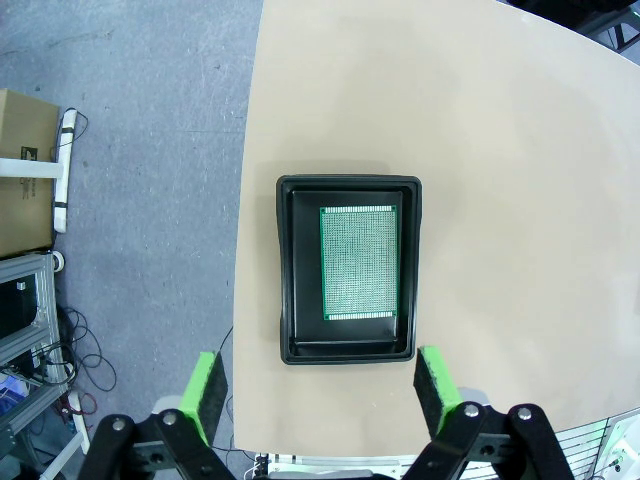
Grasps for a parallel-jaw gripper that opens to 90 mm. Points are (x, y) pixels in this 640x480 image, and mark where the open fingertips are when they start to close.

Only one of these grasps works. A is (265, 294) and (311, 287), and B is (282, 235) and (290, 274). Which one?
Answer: A

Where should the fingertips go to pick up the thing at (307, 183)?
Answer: [[351, 269], [421, 268]]

